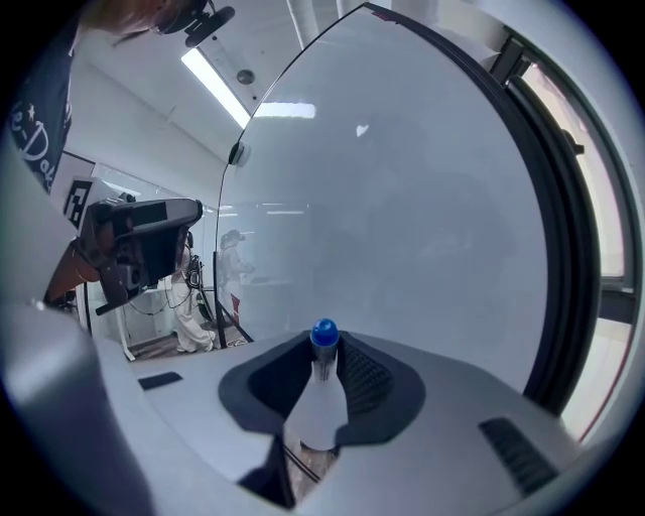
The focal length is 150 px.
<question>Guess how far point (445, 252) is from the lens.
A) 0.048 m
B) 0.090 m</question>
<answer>B</answer>
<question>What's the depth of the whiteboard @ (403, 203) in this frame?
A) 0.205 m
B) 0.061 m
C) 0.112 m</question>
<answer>C</answer>
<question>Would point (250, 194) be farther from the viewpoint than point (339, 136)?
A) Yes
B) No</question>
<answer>A</answer>
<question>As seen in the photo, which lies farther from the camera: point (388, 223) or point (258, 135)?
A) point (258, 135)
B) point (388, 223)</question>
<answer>A</answer>
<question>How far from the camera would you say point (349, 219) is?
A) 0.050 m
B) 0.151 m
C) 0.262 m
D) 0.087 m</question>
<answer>B</answer>
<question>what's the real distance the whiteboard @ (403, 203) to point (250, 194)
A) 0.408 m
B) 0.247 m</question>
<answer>A</answer>
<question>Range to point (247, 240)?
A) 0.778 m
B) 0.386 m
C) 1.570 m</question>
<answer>B</answer>
